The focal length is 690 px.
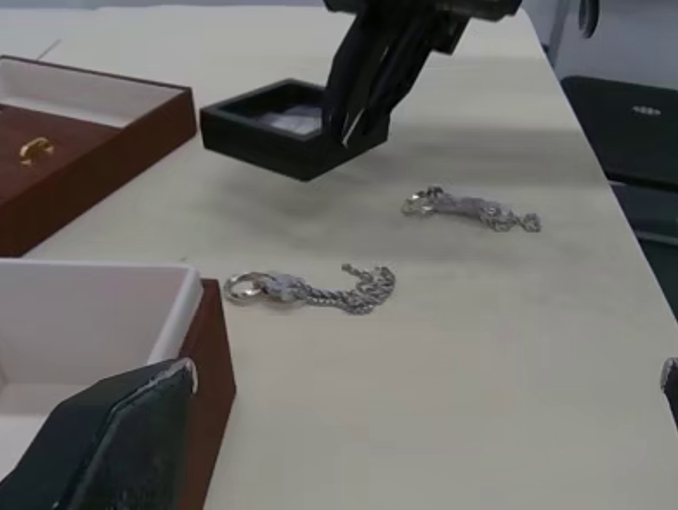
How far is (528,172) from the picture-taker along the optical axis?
37.9cm

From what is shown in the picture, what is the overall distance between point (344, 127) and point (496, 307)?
109 mm

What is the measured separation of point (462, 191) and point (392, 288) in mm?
95

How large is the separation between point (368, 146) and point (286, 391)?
147 mm

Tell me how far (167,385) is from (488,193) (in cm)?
29.6

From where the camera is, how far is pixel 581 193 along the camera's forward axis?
1.176 ft

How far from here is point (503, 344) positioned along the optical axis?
0.262 metres

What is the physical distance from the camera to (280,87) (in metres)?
0.369

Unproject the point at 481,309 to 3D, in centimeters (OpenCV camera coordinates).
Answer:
(5.9, 2.3, 28.0)

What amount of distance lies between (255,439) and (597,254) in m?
0.181

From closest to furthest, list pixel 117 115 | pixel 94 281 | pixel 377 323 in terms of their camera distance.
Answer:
pixel 94 281 < pixel 377 323 < pixel 117 115

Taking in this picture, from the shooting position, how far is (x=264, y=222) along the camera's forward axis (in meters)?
0.342

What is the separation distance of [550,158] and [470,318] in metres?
0.156

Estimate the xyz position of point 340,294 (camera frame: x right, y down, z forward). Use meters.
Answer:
(0.001, 0.017, 0.288)

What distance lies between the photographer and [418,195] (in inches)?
13.88

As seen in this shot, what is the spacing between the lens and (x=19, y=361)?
23.8cm

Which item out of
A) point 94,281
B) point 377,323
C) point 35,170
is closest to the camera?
point 94,281

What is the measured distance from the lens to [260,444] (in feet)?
0.737

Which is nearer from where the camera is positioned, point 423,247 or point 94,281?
point 94,281

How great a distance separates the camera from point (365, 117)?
325 mm

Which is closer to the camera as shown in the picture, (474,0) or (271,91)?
(474,0)

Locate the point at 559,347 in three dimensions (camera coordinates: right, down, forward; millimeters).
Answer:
(85, 36, 259)
